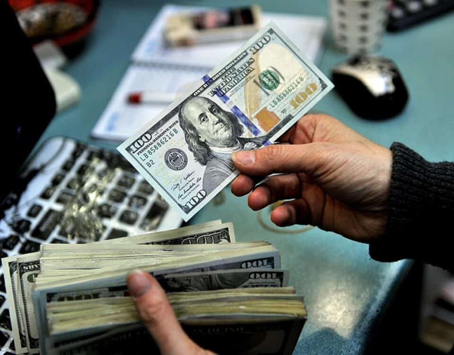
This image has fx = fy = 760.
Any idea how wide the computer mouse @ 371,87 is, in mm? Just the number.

69

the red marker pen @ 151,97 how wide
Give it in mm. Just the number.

14

